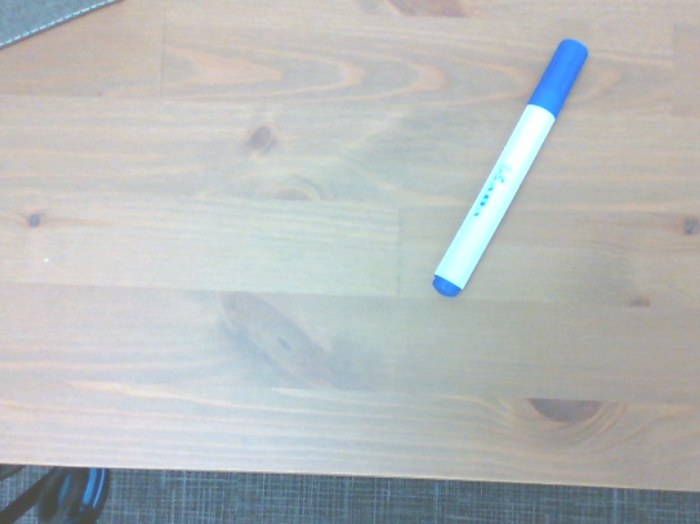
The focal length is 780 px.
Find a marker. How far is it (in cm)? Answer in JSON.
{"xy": [490, 206], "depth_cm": 35.9}
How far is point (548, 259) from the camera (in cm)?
37.3
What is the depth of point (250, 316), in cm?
37.5
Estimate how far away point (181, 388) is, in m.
0.375
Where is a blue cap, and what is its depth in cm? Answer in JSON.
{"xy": [567, 61], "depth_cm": 36.1}
